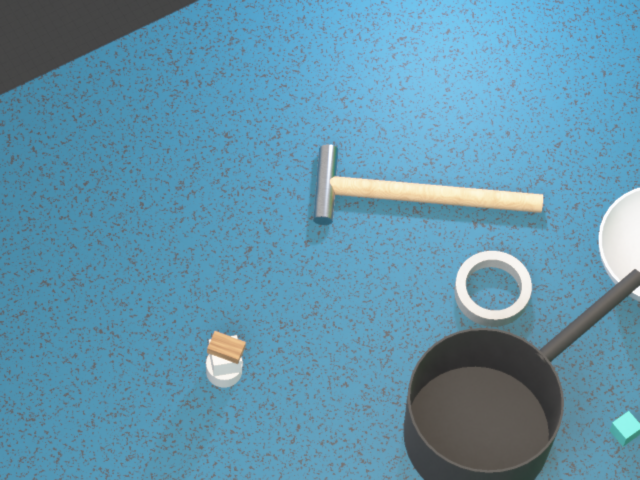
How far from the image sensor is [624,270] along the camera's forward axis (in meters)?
3.763

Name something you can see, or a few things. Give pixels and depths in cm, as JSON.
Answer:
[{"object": "pot", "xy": [492, 399], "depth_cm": 367.2}, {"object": "hammer", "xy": [406, 191], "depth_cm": 378.0}]

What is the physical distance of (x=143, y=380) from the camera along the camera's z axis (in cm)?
366.5

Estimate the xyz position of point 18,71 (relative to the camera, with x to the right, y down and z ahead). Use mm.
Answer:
(-530, -296, 4906)

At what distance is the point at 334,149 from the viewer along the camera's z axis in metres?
3.804

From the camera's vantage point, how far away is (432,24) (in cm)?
392.7

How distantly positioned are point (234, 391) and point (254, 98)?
44.2 cm

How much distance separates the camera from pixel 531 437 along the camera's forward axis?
365.1cm

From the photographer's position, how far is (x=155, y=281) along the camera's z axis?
12.236 feet

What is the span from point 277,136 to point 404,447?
487mm

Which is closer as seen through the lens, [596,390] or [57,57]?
[596,390]

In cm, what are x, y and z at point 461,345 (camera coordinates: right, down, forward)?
(18.4, 13.7, 362.6)

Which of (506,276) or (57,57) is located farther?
(57,57)

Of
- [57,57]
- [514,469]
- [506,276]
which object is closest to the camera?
[514,469]

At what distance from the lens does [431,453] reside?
11.574 feet

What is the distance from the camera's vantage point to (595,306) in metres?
3.599

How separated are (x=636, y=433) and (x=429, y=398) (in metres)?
0.274

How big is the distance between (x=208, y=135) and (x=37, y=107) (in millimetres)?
239
